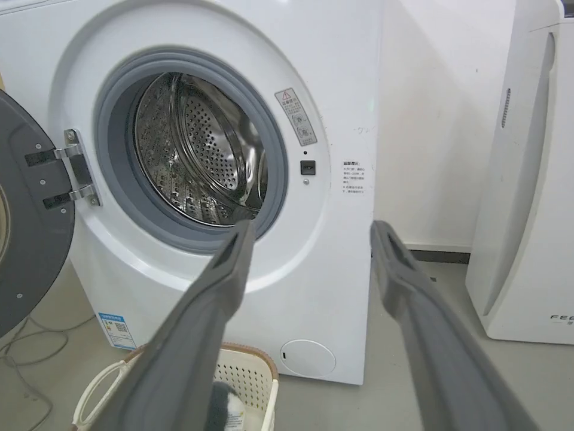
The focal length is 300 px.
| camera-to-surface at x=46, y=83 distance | 46.7 centimeters. |
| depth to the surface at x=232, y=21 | 37.2 centimeters. |
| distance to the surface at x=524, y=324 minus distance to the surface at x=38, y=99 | 13.5 centimeters. |
